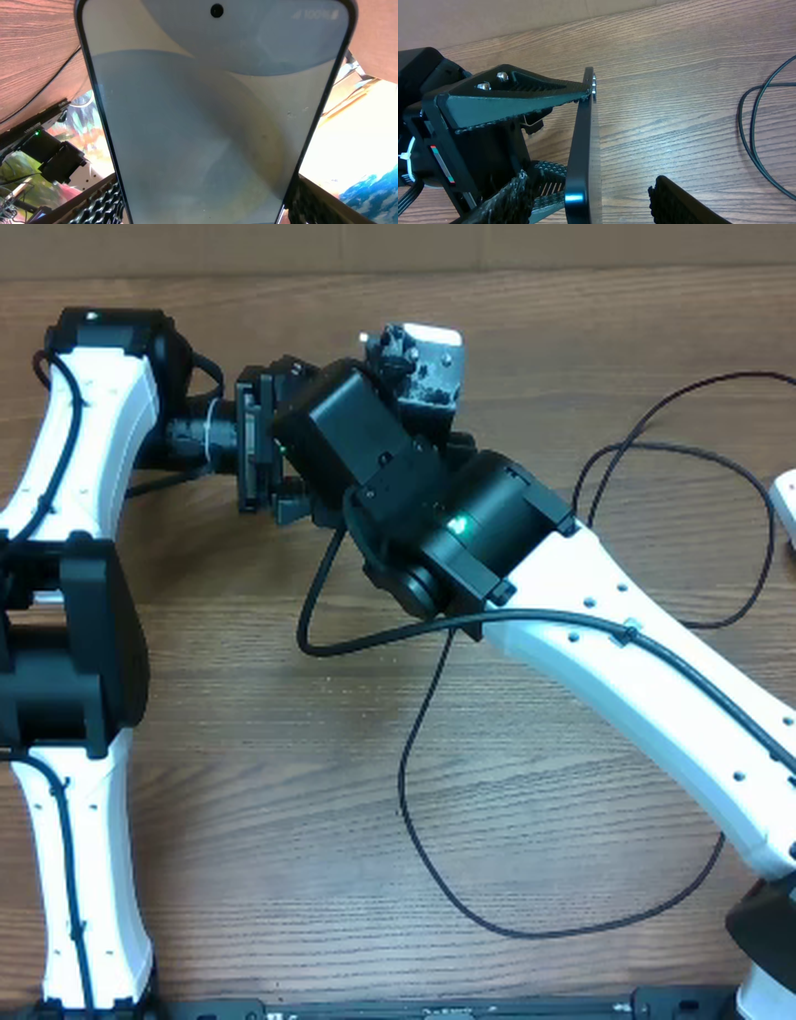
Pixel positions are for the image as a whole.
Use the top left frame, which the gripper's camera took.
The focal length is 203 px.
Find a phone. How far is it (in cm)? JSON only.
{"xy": [211, 124], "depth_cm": 7.1}
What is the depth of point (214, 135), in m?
0.07
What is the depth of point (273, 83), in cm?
6.4
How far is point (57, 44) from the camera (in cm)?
33.1
